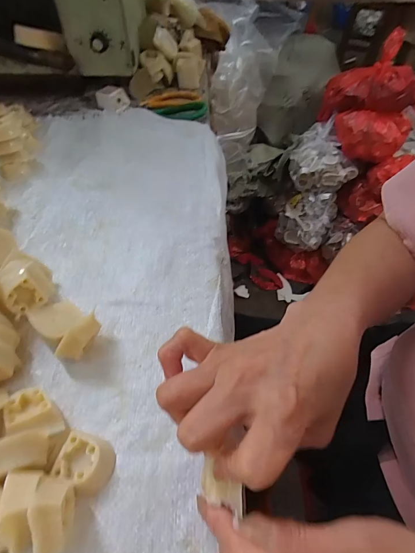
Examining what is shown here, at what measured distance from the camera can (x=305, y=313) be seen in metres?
0.231

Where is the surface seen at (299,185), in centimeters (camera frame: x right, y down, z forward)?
(32.6, -32.3, 120.8)

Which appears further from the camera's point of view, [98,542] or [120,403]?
[120,403]

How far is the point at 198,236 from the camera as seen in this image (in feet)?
1.273

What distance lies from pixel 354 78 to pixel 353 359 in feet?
3.888

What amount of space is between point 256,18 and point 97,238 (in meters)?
1.179

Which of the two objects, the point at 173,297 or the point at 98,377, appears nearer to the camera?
the point at 98,377

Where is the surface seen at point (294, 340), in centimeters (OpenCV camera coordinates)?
(5.2, 3.8, 20.3)

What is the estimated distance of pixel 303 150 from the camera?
1174 mm

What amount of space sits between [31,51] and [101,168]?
0.284 m

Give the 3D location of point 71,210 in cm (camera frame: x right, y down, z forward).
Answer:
(-16.4, -7.9, 41.0)

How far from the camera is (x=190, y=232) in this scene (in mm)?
392

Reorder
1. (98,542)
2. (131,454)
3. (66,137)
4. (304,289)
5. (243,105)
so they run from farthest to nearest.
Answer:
(304,289) > (243,105) > (66,137) > (131,454) > (98,542)

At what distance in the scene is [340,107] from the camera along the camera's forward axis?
1.134 metres

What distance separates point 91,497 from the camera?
23.5 cm

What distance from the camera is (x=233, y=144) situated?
108.6cm

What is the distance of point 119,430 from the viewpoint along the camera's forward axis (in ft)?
0.858

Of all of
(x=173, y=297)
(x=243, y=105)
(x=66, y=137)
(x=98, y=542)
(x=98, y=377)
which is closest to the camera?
(x=98, y=542)

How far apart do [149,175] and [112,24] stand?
0.288 meters

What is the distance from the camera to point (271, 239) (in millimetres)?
1294

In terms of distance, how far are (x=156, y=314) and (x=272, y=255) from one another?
102.0 centimetres

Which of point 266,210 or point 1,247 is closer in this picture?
point 1,247

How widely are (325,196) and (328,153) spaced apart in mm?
139
